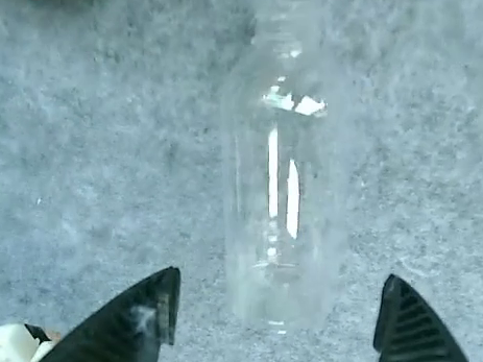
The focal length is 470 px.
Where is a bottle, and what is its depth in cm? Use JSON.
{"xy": [281, 122], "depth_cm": 16.8}
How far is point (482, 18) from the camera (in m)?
0.143
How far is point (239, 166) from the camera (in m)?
0.179
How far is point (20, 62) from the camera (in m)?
0.168
